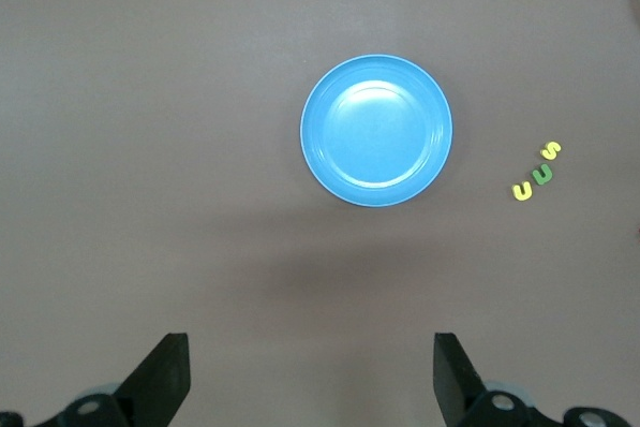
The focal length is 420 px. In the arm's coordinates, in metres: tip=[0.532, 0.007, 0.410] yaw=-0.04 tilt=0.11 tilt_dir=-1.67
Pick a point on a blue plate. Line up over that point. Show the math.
Blue plate: at (376, 118)
Where the gripper would land: (333, 171)
Gap right in the picture: about 0.060 m
Gap up in the picture: about 0.069 m
Picture right, in the arm's axes = (cos(yaw), sin(yaw)) = (cos(-0.04), sin(-0.04)) = (0.999, -0.040)
Picture up, in the arm's axes = (-sin(yaw), cos(yaw)) = (0.040, 0.999)
Move = gap right * picture right + gap up * picture up = 0.060 * (0.999, -0.040) + 0.069 * (0.040, 0.999) = (0.063, 0.067) m
Goal = tip + move = (0.532, 0.007) + (0.063, 0.067) = (0.595, 0.074) m
Length of the move = sqrt(0.063^2 + 0.067^2) = 0.092 m
Lined up already (within 0.02 m)? 0.092 >= 0.02, so no
